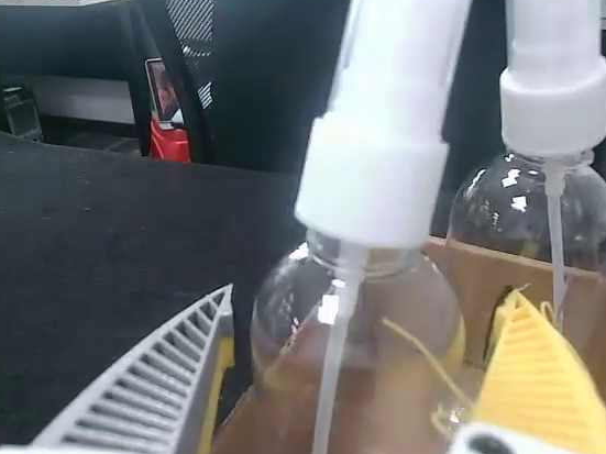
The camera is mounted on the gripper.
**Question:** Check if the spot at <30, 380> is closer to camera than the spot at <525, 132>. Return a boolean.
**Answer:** false

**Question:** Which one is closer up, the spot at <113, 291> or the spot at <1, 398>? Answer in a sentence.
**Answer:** Looking at the spot at <113, 291> and the spot at <1, 398>, the camera sits closer to the spot at <1, 398>.

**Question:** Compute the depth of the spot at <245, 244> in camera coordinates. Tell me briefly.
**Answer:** The depth of the spot at <245, 244> is 11.8 inches.

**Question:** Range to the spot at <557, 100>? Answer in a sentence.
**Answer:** From where the picture was taken, the spot at <557, 100> is about 4.8 inches away.

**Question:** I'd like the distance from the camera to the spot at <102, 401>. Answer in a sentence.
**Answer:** Measured from the camera, the spot at <102, 401> is 3.3 inches away.

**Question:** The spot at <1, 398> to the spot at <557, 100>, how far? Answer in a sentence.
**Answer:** The distance separating the spot at <1, 398> and the spot at <557, 100> is roughly 8.9 inches.

